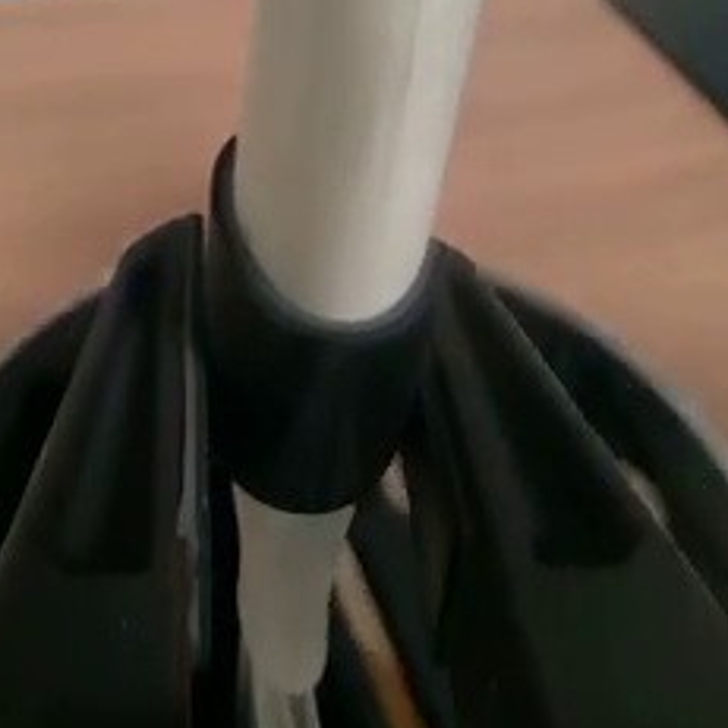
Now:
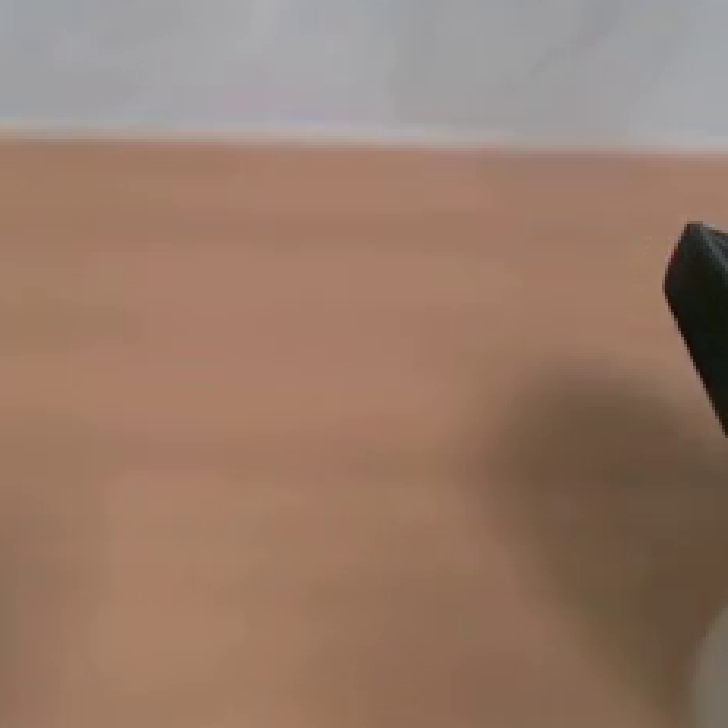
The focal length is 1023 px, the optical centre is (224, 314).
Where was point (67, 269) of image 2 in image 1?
out of view
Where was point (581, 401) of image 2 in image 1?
out of view
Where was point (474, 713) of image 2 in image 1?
out of view
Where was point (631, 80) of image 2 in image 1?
out of view
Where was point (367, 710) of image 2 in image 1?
out of view
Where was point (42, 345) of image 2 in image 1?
out of view
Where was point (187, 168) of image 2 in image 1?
out of view
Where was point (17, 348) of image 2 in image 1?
out of view
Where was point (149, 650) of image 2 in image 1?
out of view
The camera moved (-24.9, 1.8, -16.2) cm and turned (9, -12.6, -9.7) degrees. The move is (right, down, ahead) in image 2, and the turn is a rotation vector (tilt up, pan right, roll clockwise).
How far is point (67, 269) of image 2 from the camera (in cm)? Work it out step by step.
Same point in image 1: out of view, so can't triangulate
Depth by eye: about 66.0 cm
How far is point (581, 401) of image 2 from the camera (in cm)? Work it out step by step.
Same point in image 1: out of view, so can't triangulate
Depth by eye: about 60.0 cm
